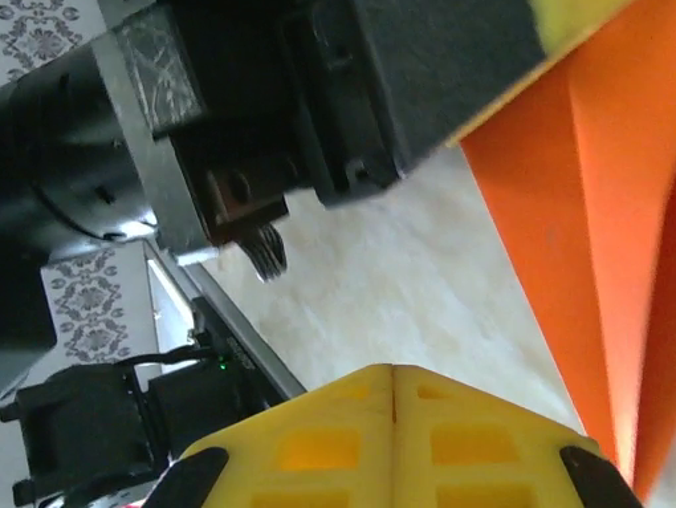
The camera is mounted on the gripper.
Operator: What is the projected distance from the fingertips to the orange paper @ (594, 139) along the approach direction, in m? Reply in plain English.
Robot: The approach-axis offset between the TCP and the orange paper @ (594, 139) is 0.055 meters.
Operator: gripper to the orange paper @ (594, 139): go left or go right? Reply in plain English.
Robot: Relative to my fingers, the orange paper @ (594, 139) is on my right.
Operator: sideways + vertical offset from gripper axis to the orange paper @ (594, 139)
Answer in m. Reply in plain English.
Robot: The in-plane displacement from the gripper axis to the orange paper @ (594, 139) amounts to 0.052 meters to the right and 0.028 meters up.
